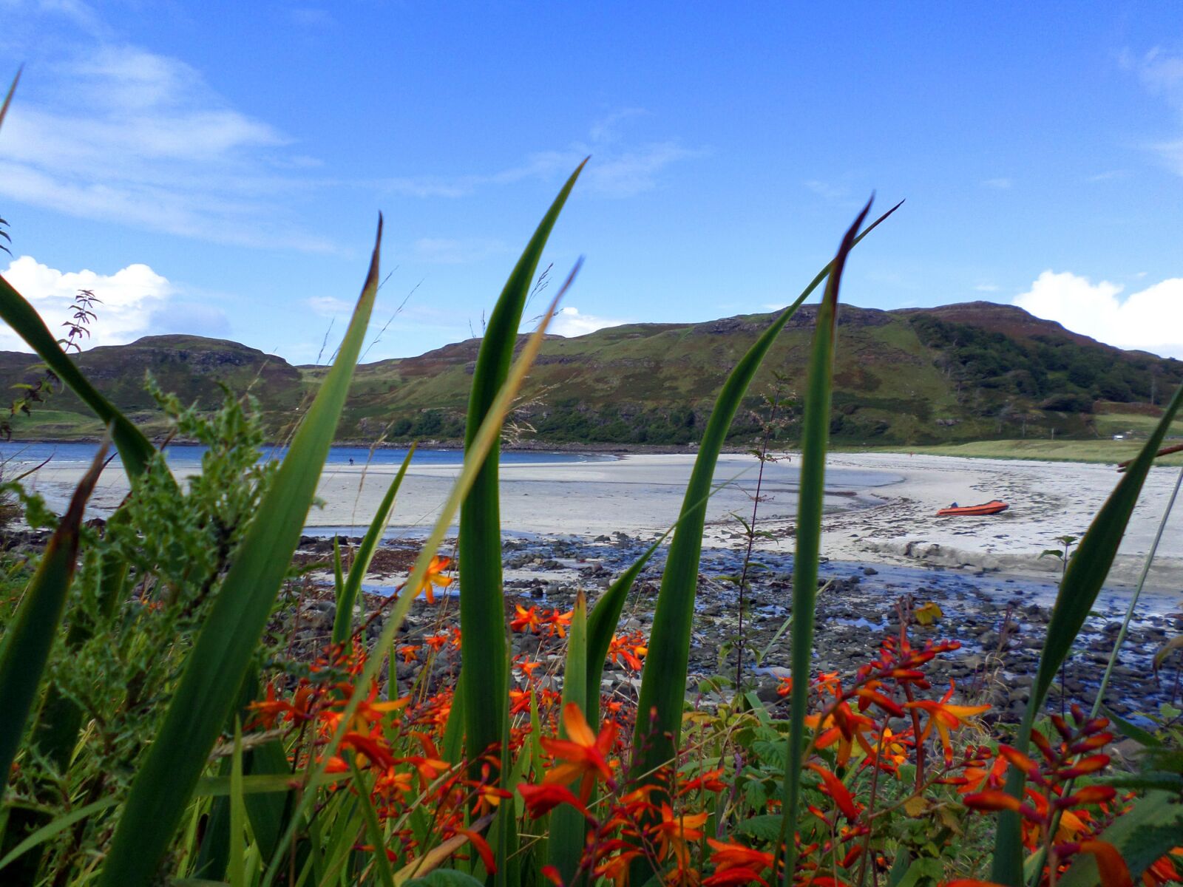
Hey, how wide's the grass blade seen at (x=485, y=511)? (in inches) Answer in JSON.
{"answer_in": 0.8}

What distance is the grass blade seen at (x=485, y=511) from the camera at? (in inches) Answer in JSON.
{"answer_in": 17.3}

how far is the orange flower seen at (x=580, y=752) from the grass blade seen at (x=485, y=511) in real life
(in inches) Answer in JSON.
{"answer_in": 5.6}

